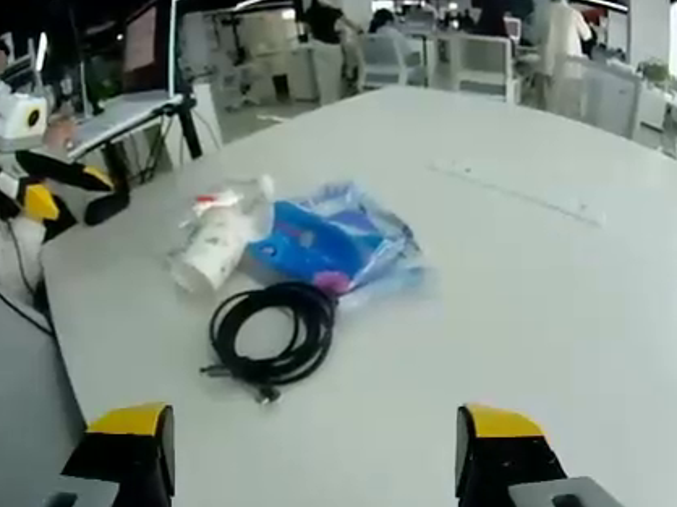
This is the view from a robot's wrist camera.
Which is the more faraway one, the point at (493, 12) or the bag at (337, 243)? the point at (493, 12)
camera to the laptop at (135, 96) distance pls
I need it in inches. 26.6 inches
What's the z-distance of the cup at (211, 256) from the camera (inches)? 12.3 inches
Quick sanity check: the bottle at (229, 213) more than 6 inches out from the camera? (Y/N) Y
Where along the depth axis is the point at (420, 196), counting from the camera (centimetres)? 46.1 centimetres
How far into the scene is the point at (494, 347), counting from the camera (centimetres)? 25.9 centimetres
